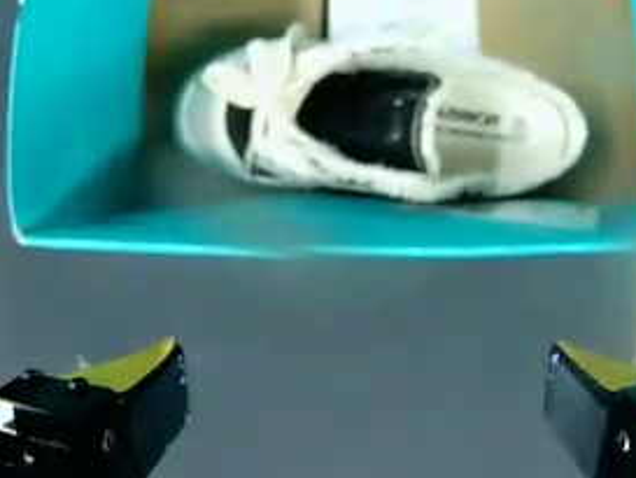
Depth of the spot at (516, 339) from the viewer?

Close to 13.7 inches.

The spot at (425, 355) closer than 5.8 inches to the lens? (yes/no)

no

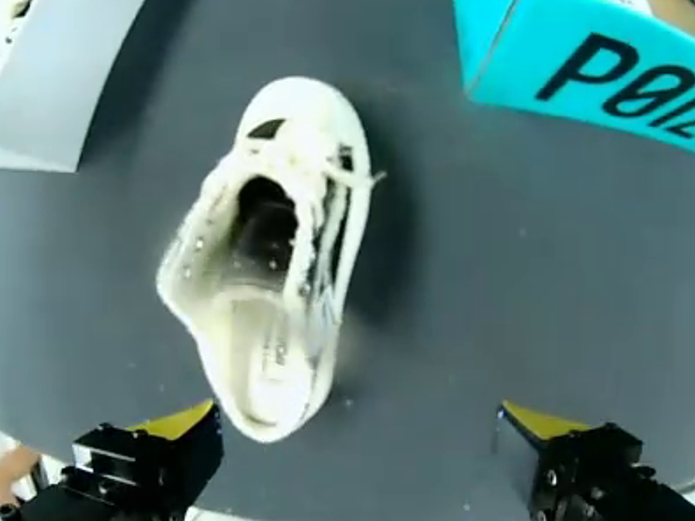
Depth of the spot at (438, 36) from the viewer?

Close to 11.0 inches.

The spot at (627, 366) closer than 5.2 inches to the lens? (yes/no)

no

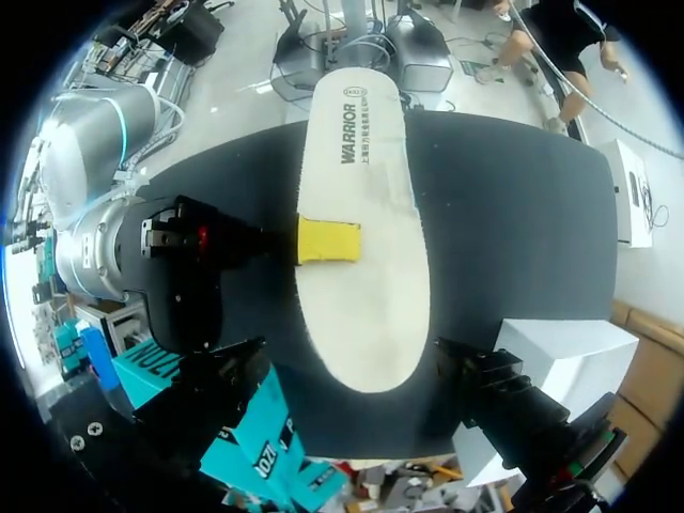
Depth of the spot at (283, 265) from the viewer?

Close to 12.9 inches.

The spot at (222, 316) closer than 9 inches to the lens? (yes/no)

no

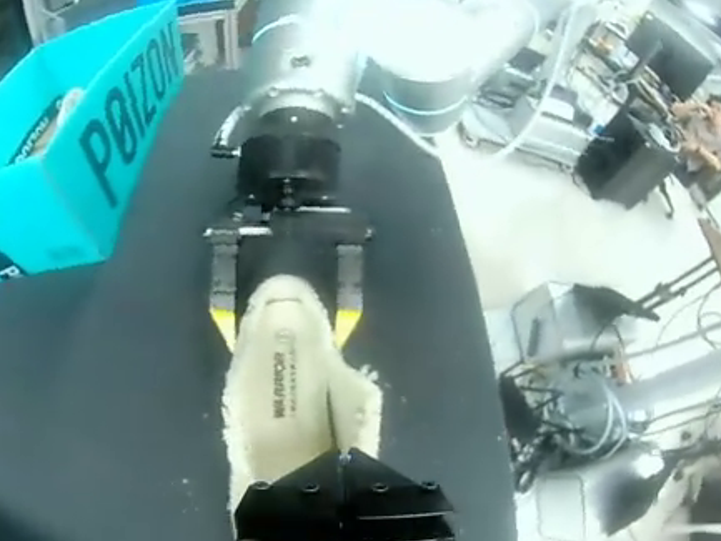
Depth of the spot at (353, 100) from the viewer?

Close to 10.4 inches.

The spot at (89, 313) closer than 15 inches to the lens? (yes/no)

yes

